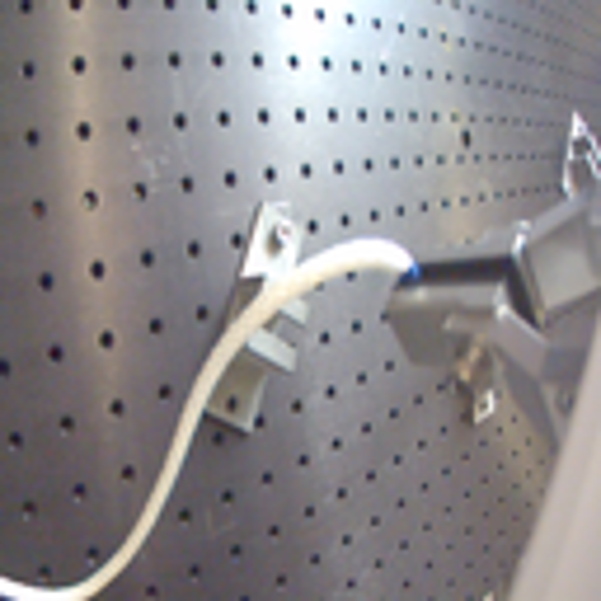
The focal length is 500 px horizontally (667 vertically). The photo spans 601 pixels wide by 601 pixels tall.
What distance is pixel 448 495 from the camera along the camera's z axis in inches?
13.97

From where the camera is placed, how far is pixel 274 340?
235 mm

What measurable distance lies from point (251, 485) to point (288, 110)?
6.24 inches

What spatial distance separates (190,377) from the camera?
0.239m

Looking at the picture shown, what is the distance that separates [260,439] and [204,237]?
3.39 inches

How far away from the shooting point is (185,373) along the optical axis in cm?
23.8

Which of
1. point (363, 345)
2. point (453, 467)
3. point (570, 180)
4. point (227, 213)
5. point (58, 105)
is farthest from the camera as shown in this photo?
point (570, 180)

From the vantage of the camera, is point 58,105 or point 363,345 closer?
point 58,105

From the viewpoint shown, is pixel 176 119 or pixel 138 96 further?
pixel 176 119

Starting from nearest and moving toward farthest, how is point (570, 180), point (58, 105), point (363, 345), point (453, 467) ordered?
point (58, 105), point (363, 345), point (453, 467), point (570, 180)

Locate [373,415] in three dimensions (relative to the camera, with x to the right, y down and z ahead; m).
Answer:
(0.043, 0.053, 0.309)

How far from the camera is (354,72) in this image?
0.994ft

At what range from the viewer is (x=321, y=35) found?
0.288m

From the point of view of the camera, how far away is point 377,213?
0.315 metres

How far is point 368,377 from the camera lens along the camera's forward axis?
30.7cm

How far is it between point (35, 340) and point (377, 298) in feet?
0.665

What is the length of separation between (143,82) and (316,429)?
17.2cm

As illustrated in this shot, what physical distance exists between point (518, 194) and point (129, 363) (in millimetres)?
353

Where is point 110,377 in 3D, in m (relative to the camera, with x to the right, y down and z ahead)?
(-0.090, 0.026, 0.215)

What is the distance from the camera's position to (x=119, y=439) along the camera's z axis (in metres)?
0.217

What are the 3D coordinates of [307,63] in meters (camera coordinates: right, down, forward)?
(0.002, -0.108, 0.282)

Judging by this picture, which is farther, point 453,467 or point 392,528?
point 453,467

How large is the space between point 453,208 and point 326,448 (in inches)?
6.68
